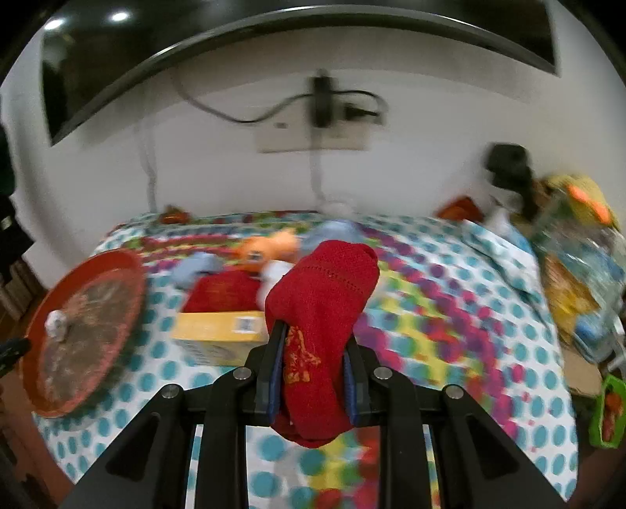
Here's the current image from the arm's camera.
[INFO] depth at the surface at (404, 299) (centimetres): 26
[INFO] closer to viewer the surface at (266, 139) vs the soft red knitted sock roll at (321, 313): soft red knitted sock roll at (321, 313)
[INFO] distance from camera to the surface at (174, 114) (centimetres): 32
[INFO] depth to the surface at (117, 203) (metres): 0.47
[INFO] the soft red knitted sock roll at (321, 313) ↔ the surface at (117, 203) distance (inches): 26
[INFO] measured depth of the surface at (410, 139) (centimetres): 31
